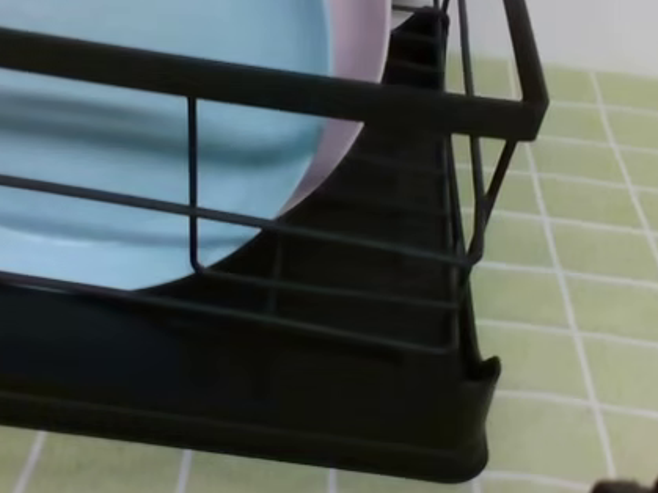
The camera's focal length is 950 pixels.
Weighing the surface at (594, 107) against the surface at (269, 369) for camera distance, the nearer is the surface at (269, 369).
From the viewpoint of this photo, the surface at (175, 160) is 388mm away.
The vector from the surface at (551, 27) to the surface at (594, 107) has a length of 67mm.
